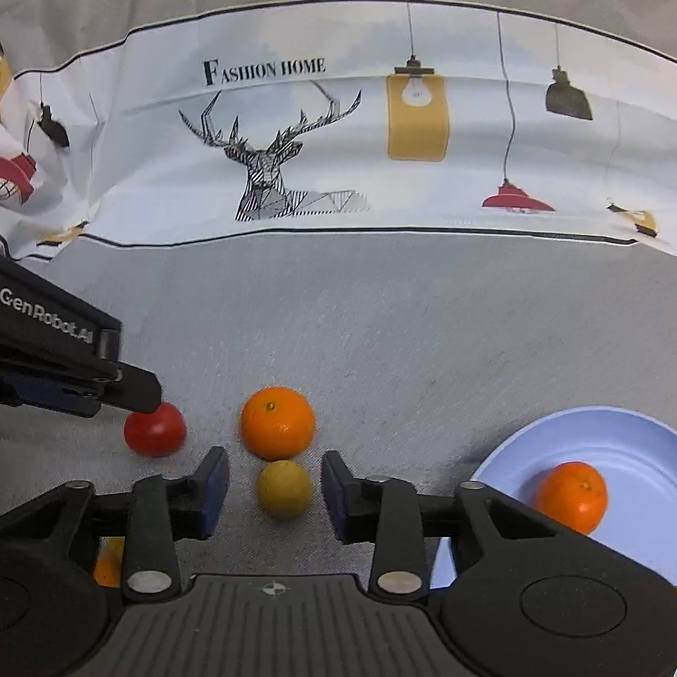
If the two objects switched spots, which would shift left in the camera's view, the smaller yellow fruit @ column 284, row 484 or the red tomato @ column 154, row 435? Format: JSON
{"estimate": "the smaller yellow fruit"}

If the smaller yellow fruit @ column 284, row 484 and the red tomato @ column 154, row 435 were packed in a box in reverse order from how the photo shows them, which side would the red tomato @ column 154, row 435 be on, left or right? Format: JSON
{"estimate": "right"}

